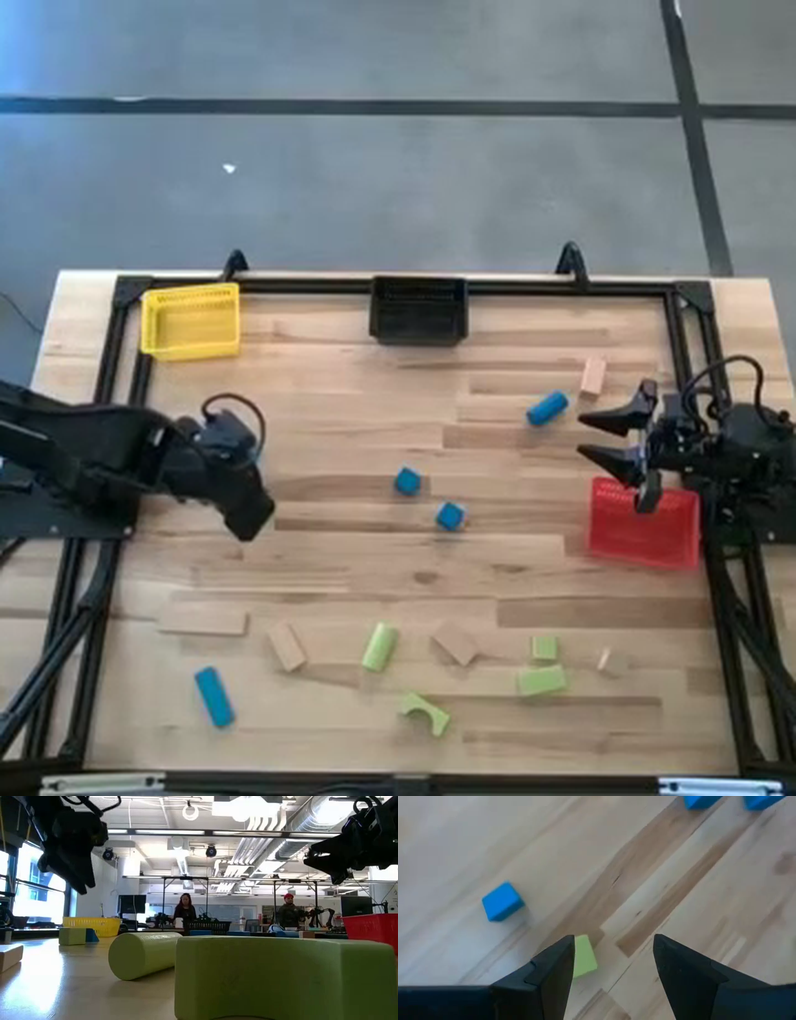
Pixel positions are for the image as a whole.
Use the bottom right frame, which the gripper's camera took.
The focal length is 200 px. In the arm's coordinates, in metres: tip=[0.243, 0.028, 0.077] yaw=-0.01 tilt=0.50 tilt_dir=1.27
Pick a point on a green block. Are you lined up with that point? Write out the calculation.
Green block: at (583, 957)
Where the gripper would land: (594, 940)
Error right in the image ≈ -0.013 m
Error up in the image ≈ -0.015 m
Image right, in the arm's axes = (cos(yaw), sin(yaw)) = (cos(-0.01), sin(-0.01)) = (1.000, -0.010)
Image up, in the arm's axes = (-sin(yaw), cos(yaw)) = (0.010, 1.000)
Move = error right × image right + error up × image up = -0.013 × (1.000, -0.010) + (-0.015) × (0.010, 1.000) = (-0.013, -0.015) m
Goal = tip + move = (0.243, 0.028) + (-0.013, -0.015) = (0.230, 0.013) m
Length of the move = √((-0.013)² + (-0.015)²) = 0.01985 m
Lined up (within 0.02 m)? 0.01985 < 0.02, so yes
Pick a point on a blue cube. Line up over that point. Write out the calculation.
Blue cube: at (502, 901)
Where the gripper would land: (594, 940)
Error right in the image ≈ -0.083 m
Error up in the image ≈ 0.033 m
Image right, in the arm's axes = (cos(yaw), sin(yaw)) = (cos(-0.01), sin(-0.01)) = (1.000, -0.010)
Image up, in the arm's axes = (-sin(yaw), cos(yaw)) = (0.010, 1.000)
Move = error right × image right + error up × image up = -0.083 × (1.000, -0.010) + 0.033 × (0.010, 1.000) = (-0.083, 0.034) m
Goal = tip + move = (0.243, 0.028) + (-0.083, 0.034) = (0.160, 0.062) m
Length of the move = √((-0.083)² + 0.034²) = 0.090 m
Already lined up (within 0.02 m)? 0.090 ≥ 0.02, so no
